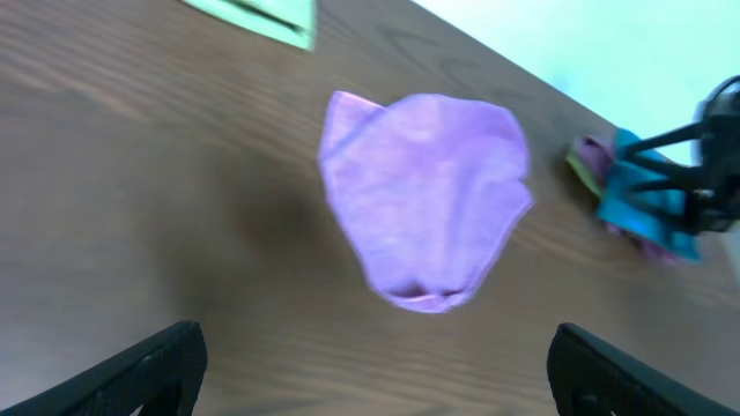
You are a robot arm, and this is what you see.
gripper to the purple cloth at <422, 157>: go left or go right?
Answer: Right
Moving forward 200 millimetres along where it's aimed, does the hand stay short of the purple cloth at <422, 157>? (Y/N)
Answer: Y
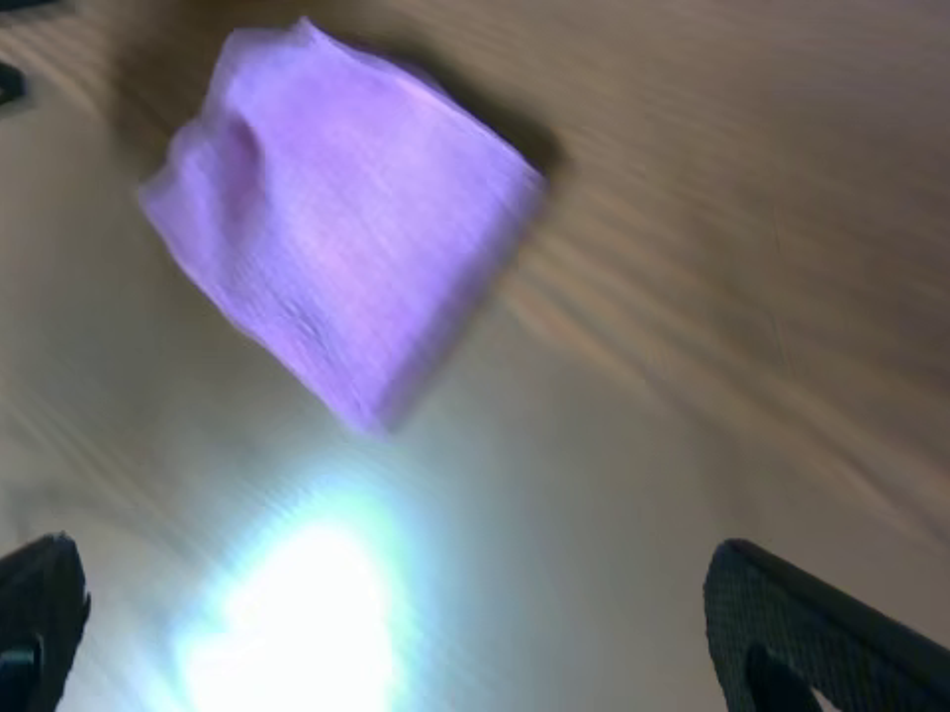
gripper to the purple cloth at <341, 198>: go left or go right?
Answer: Left
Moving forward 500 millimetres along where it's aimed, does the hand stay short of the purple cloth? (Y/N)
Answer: N
